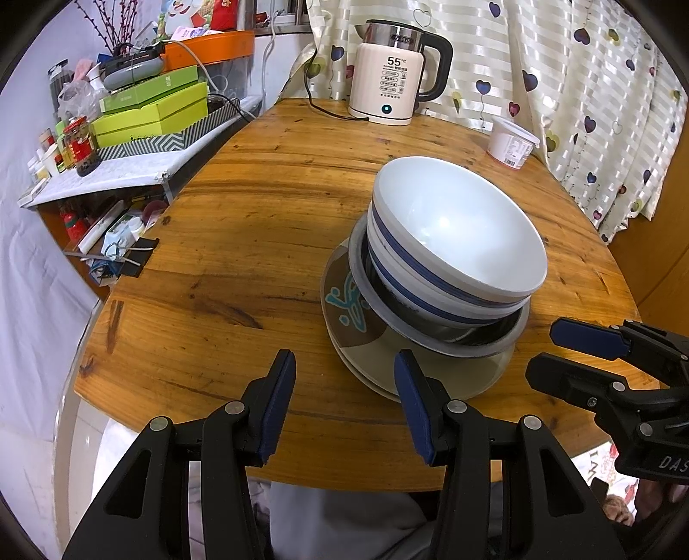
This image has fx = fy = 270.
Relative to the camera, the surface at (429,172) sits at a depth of 161 mm.
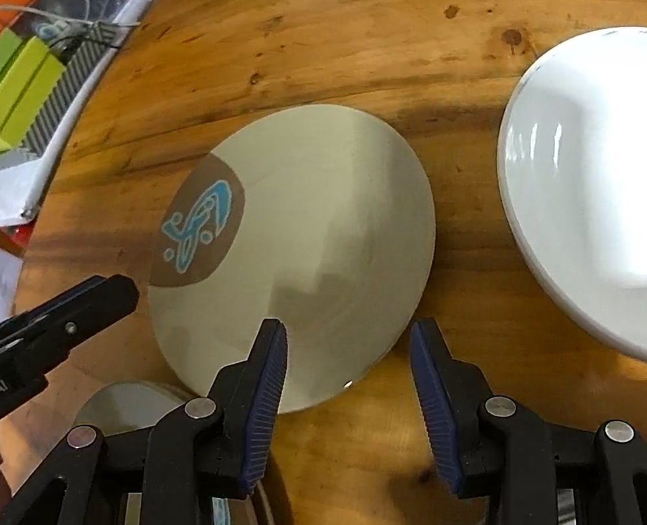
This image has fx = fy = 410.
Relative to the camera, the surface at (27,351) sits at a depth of 113 mm.
